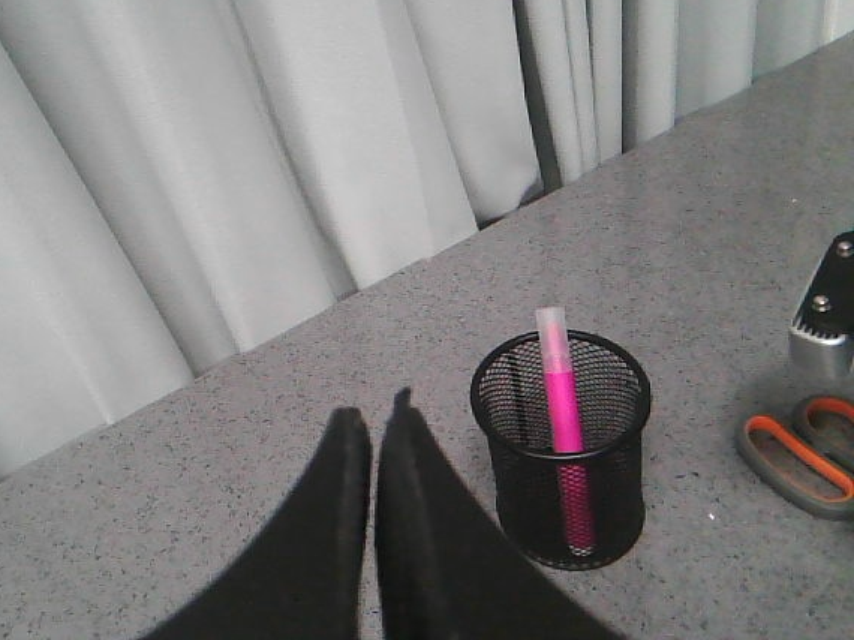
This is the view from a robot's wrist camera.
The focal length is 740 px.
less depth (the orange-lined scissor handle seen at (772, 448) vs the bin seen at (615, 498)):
the bin
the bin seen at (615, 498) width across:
8.0 cm
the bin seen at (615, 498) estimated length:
13.7 cm
